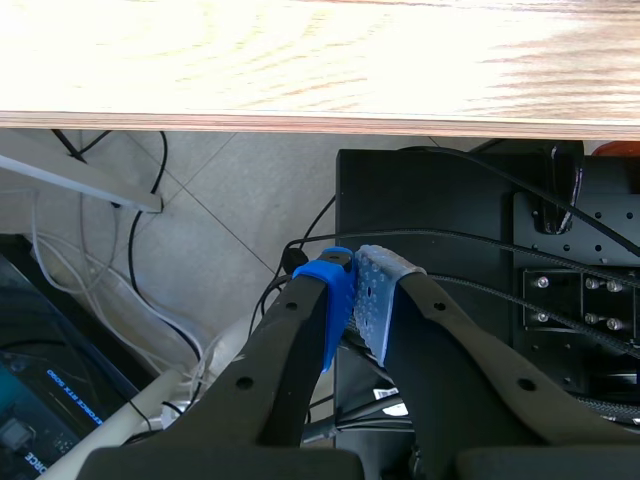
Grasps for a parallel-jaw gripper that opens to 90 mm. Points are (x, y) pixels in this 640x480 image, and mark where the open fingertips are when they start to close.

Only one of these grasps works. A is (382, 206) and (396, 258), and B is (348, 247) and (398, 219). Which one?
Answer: A

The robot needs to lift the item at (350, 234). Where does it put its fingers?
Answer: [[374, 218], [377, 248]]

